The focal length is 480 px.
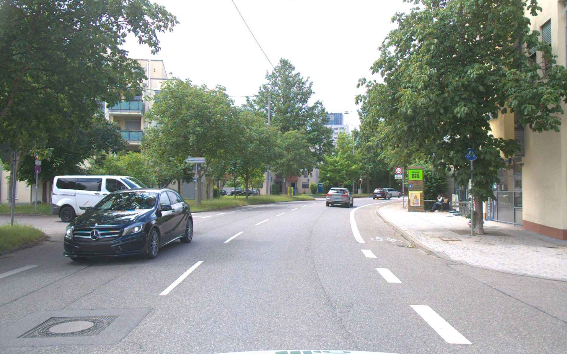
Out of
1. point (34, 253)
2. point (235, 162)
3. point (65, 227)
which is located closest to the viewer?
point (34, 253)

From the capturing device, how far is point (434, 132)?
16.4m

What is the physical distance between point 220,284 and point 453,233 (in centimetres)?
1212

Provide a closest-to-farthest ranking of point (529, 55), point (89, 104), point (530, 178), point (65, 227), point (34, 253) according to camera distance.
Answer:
point (34, 253) < point (529, 55) < point (89, 104) < point (530, 178) < point (65, 227)

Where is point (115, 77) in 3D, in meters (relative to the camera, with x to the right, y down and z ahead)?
(-4.96, -2.64, 13.66)

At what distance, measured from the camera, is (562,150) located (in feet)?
52.1

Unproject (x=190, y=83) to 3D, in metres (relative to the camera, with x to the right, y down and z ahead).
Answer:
(-6.79, -6.04, 33.27)

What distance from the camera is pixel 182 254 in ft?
35.7

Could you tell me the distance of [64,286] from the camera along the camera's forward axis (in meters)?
7.69

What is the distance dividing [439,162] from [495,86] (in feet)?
10.7

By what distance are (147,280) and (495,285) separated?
5.83 metres

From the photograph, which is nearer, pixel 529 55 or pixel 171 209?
pixel 171 209

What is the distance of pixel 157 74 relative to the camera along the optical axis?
172ft

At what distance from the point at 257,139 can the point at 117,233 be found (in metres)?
35.0

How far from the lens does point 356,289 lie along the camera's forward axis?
733cm

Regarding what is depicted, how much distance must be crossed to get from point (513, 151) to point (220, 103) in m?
20.9

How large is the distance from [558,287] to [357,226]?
486 inches

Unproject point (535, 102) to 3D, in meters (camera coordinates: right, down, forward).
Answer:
(7.60, -2.11, 14.67)

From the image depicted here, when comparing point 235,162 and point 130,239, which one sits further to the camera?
point 235,162

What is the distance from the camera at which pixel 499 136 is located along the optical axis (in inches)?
771

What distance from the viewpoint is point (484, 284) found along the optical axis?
805cm

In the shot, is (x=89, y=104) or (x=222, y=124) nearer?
(x=89, y=104)

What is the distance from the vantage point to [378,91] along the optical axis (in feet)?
57.3
